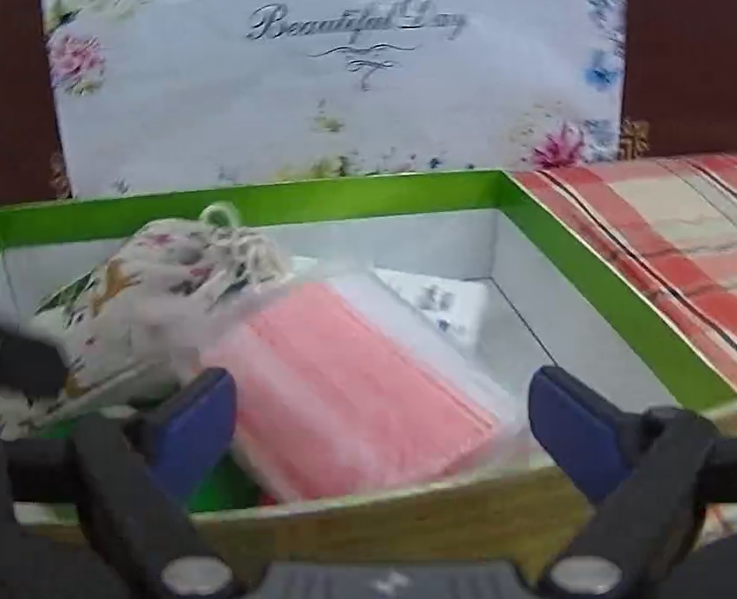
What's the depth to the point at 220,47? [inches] Roughly 18.0 inches.
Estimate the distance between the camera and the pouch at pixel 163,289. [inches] The camera is 9.3 inches from the pouch at pixel 163,289.
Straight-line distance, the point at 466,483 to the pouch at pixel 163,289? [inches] It comes to 5.4 inches.
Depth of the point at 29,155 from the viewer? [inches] Estimated at 18.3 inches.
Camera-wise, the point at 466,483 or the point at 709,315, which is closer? The nearer one is the point at 466,483.
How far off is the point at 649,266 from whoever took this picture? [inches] Depth: 15.4 inches.
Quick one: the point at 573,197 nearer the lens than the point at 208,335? No.
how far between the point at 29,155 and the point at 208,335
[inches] Best guess: 13.2 inches.
